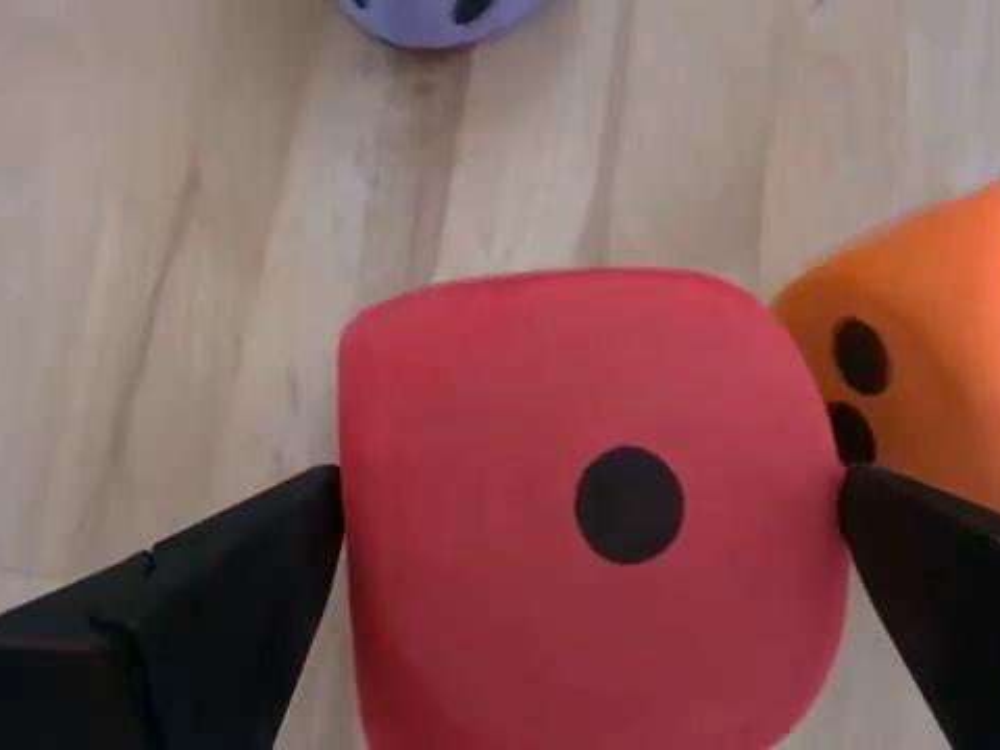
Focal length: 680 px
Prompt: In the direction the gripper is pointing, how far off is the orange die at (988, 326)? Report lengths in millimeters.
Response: 14 mm.

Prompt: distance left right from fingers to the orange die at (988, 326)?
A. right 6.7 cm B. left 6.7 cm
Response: A. right 6.7 cm

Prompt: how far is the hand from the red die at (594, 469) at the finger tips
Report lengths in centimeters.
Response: 1.2 cm.

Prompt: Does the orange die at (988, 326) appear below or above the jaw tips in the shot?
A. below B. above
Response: B. above

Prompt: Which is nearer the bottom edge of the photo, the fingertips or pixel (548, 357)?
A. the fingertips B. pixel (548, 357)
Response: A. the fingertips

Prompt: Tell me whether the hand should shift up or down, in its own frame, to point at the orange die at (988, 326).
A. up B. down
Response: A. up

